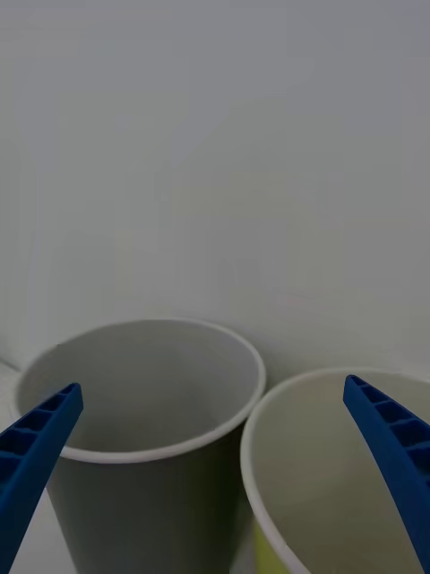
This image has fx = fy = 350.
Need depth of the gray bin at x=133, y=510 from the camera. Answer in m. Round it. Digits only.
0.23

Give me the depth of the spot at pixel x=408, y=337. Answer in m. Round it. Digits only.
0.31

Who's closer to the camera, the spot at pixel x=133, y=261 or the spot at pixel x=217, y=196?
spot at pixel x=217, y=196

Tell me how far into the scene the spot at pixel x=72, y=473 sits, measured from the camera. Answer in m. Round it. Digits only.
0.22

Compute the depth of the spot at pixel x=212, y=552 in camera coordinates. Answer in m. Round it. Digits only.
0.28

